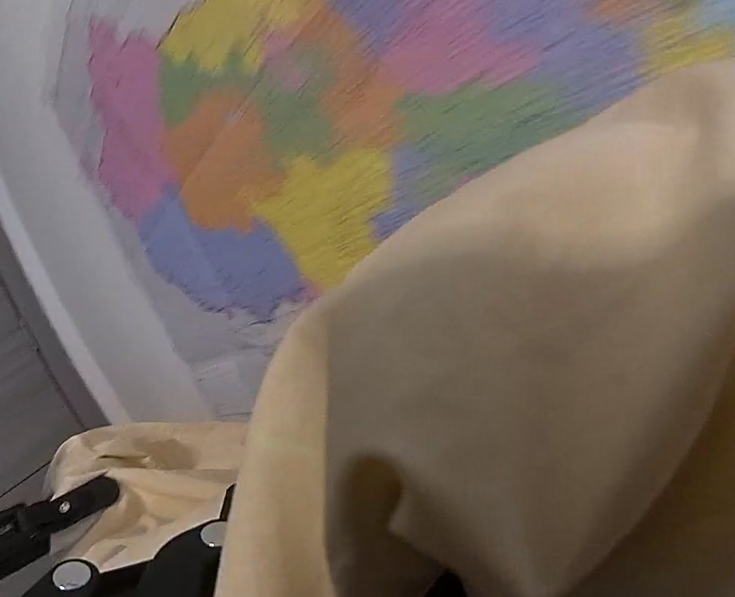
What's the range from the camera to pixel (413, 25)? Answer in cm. About 20.2 centimeters from the camera.
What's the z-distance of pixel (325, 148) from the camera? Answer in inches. Approximately 11.2 inches.
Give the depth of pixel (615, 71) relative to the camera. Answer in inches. The camera is 6.1 inches from pixel (615, 71).
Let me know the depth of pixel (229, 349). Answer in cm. Close to 51.2 centimeters.
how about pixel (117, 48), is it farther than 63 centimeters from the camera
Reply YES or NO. NO
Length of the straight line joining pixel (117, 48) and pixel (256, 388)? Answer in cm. My estimate is 39.1 centimeters.
